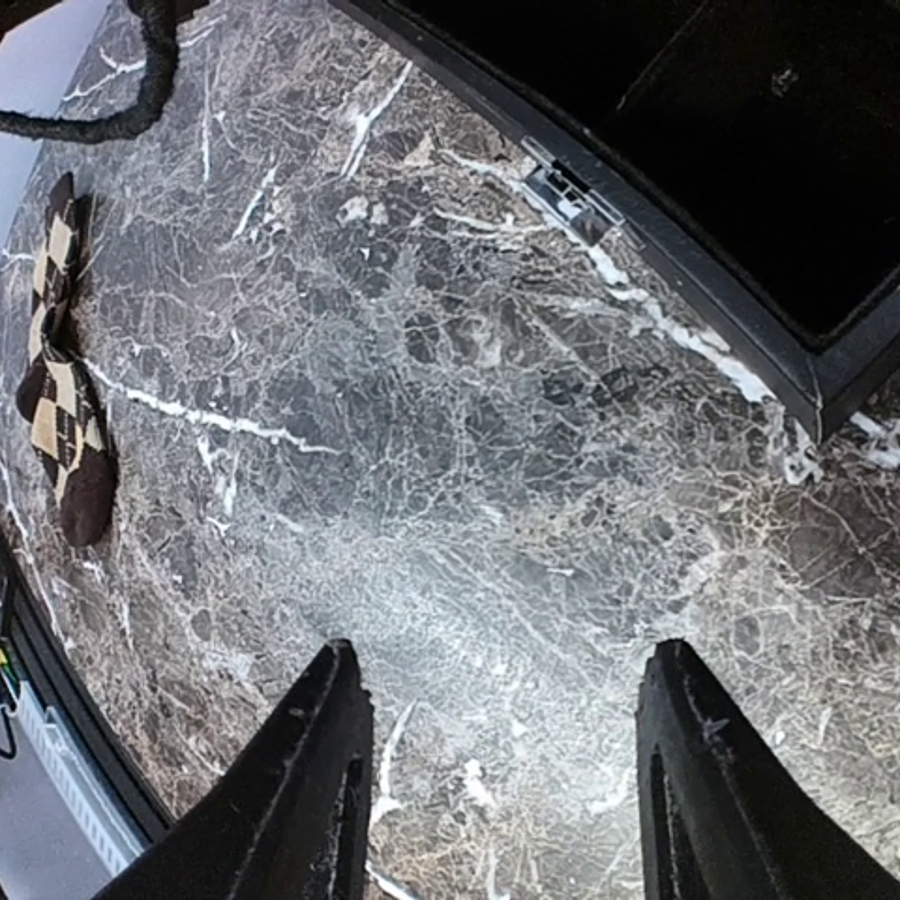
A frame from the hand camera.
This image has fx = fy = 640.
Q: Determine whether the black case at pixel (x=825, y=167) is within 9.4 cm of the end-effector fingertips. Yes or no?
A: No.
